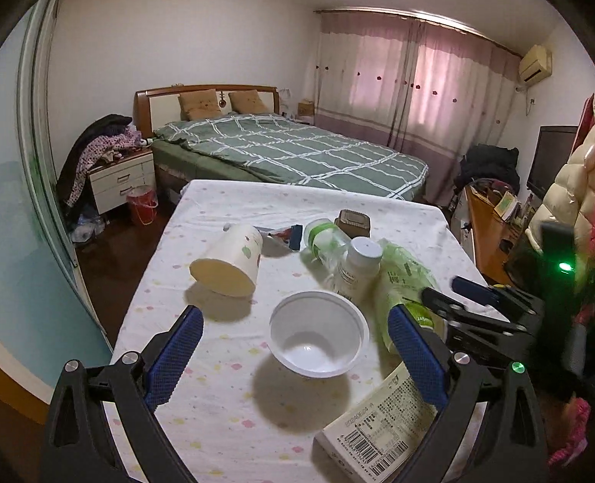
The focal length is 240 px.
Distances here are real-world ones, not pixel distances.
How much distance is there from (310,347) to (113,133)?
1.987m

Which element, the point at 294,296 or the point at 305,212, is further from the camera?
the point at 305,212

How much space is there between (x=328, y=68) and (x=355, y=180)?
108.44 inches

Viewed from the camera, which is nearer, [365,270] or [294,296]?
[294,296]

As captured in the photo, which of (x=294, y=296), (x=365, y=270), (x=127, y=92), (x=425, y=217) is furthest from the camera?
(x=127, y=92)

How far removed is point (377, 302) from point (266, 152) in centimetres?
135.0

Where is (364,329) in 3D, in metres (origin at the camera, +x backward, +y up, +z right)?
(-0.201, -0.081, 0.062)

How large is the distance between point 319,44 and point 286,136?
222.7 centimetres

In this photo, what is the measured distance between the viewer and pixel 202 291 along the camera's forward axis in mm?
273

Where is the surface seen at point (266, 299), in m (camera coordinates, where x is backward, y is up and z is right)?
(-0.281, -0.071, -0.037)

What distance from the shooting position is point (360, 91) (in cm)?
271.2

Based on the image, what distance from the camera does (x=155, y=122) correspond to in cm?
169.0

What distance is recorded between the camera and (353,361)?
17.4 cm

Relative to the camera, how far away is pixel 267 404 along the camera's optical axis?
17.8 cm

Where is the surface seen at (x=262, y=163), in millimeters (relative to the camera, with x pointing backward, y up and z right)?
(-1223, 426, -186)

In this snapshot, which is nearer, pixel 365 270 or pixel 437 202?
pixel 365 270

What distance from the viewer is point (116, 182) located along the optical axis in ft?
4.532

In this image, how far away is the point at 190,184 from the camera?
45.9 cm

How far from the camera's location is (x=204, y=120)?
73.15 inches

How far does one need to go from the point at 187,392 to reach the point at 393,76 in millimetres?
3469

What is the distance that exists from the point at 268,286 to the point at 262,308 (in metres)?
0.036

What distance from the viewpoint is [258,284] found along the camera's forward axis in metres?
0.298

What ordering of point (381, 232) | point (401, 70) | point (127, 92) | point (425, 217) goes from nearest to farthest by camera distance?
point (381, 232)
point (425, 217)
point (127, 92)
point (401, 70)
